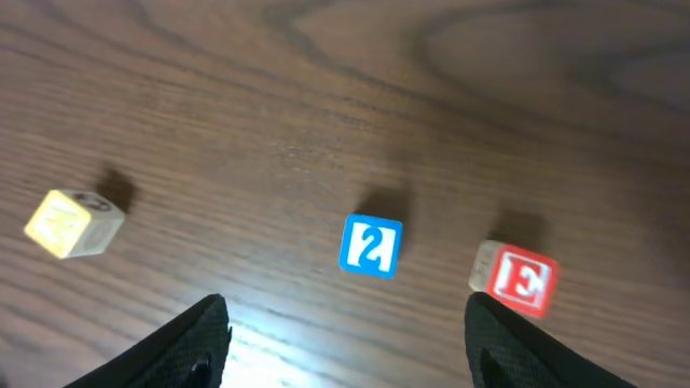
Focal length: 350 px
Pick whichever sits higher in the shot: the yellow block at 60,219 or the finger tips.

The yellow block at 60,219.

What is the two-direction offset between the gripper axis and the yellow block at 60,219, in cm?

Left by 15.9 centimetres / down by 2.4 centimetres.

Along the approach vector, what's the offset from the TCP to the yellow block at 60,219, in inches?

3.9 inches.

